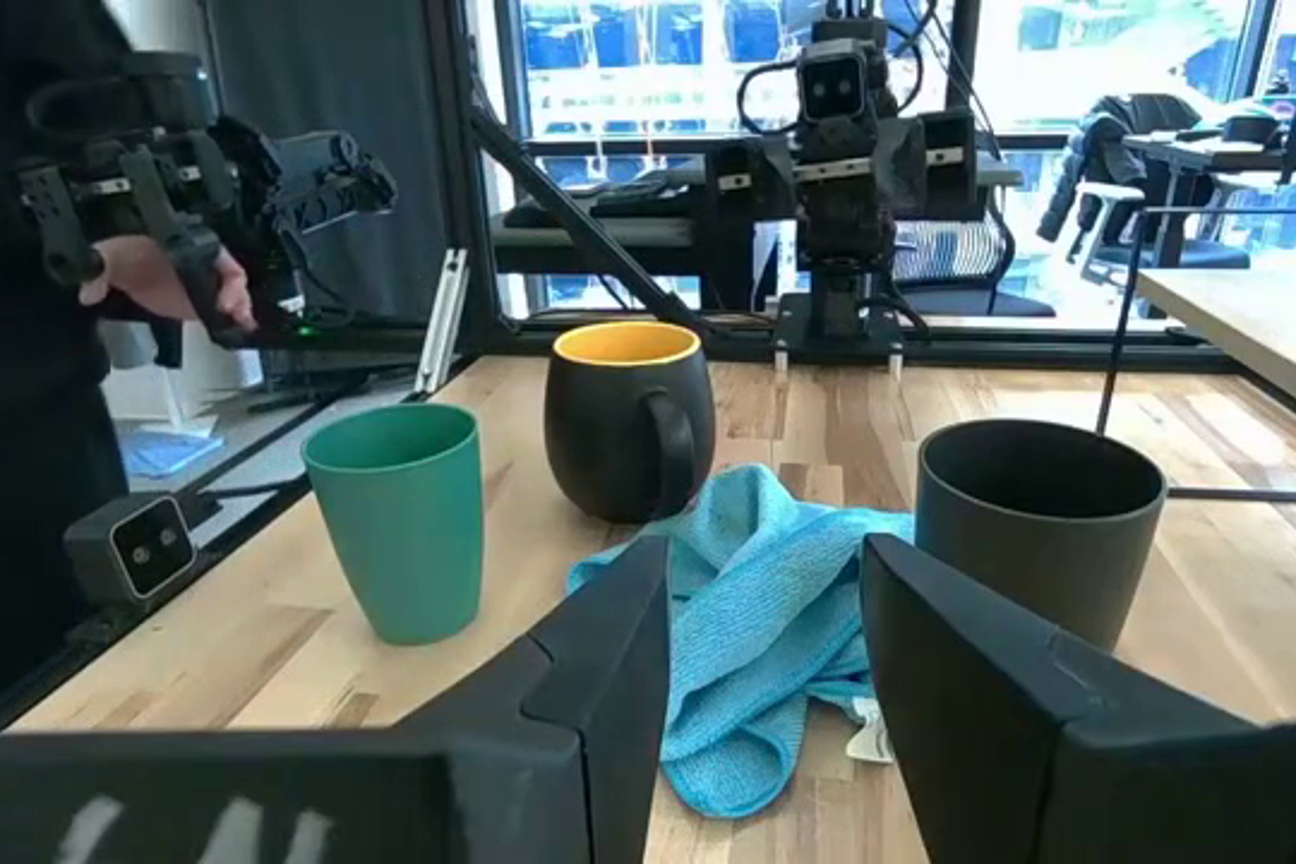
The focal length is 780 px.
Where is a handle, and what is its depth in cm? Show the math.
Position in the image: (673, 423)
Edges: (667, 396), (675, 511)
Size in pixels = sqrt((675 - 667)**2 + (511 - 396)**2) = 115 px
Real size ~ 6.3 cm
Distance = focal length * real size / size in pixels = 780 * 6.3 / 115 = 42.7 cm
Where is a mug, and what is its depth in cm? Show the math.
Position in the image: (423, 562)
Edges: (379, 409), (453, 632)
Size in pixels = sqrt((453 - 379)**2 + (632 - 409)**2) = 235 px
Real size ~ 11.7 cm
Distance = focal length * real size / size in pixels = 780 * 11.7 / 235 = 38.8 cm
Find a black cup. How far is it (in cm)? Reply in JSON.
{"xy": [1040, 495], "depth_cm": 28.8}
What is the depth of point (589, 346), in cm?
49.3
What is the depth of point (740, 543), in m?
0.410
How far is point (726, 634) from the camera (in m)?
0.307
